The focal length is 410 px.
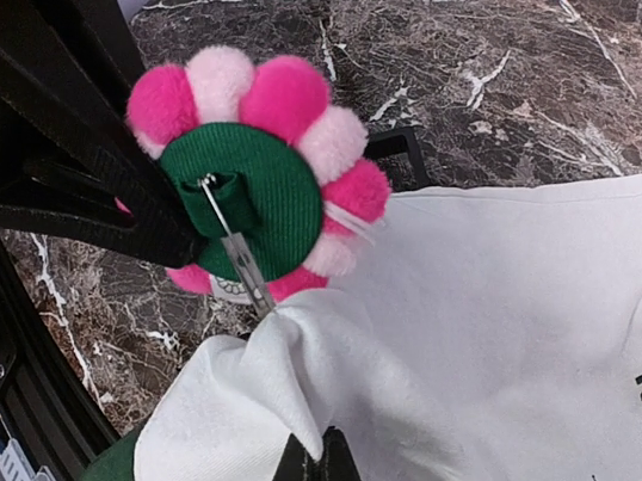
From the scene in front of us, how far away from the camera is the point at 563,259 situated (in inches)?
8.13

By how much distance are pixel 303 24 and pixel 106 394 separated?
1.193 ft

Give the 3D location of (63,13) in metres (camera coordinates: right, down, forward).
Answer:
(-0.067, -0.059, 0.081)

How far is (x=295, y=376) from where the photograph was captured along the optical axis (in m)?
0.104

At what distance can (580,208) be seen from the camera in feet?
0.711

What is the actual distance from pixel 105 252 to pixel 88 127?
28.0 centimetres

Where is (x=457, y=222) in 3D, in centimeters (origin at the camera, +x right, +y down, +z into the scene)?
(7.9, -1.0, 22.6)

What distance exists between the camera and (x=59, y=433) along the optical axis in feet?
0.876

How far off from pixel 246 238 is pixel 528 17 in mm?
331

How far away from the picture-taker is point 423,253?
222 mm

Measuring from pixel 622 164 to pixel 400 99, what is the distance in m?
0.167

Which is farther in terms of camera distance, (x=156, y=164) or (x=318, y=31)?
(x=318, y=31)

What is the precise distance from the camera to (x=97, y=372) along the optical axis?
10.95 inches

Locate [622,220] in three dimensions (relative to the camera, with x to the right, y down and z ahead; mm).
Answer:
(185, -12, 204)

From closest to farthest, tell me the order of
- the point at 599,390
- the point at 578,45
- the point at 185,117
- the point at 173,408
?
the point at 185,117 < the point at 173,408 < the point at 599,390 < the point at 578,45

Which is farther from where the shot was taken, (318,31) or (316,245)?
(318,31)

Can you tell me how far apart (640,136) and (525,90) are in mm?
93

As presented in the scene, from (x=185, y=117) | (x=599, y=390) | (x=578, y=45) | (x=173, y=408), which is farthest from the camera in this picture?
(x=578, y=45)

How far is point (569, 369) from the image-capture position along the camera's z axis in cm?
18.2

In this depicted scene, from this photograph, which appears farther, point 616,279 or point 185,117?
point 616,279

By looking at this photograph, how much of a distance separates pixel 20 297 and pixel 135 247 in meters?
0.356

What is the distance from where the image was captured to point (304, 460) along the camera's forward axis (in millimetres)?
77

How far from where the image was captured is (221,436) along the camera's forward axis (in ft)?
0.364
